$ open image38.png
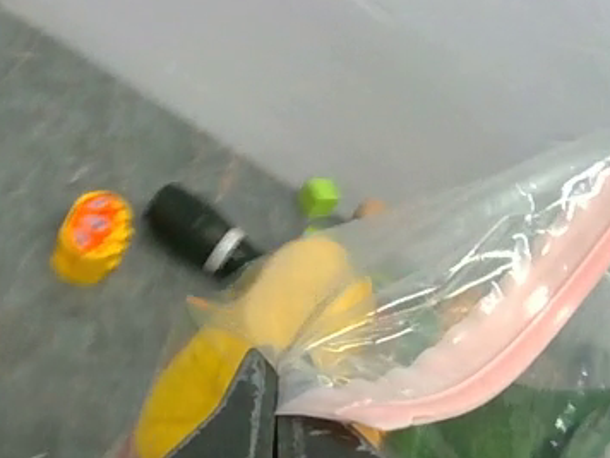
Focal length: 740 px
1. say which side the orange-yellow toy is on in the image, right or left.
left
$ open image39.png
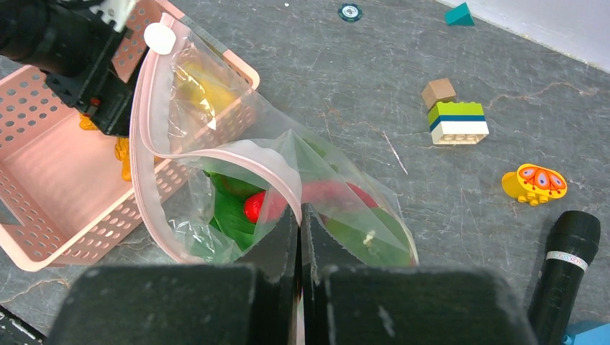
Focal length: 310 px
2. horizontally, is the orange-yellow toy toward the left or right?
right
